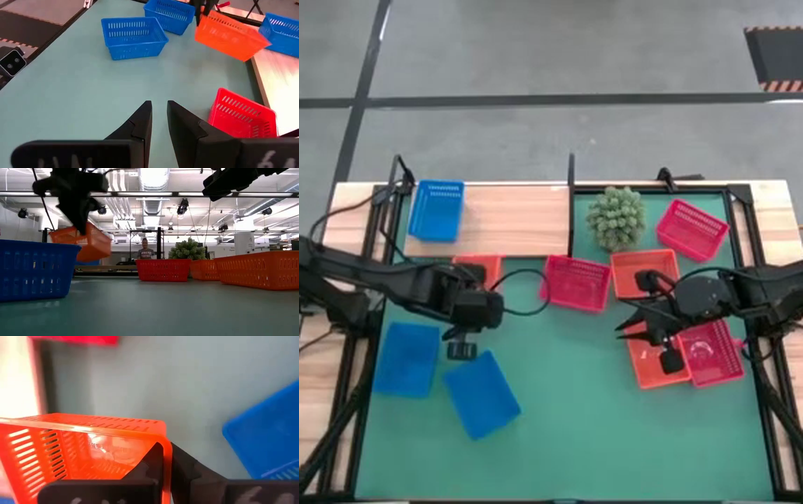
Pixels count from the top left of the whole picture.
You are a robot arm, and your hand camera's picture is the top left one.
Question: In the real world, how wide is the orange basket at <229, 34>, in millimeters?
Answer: ~76 mm

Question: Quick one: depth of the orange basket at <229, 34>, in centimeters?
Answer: ~31.2 cm

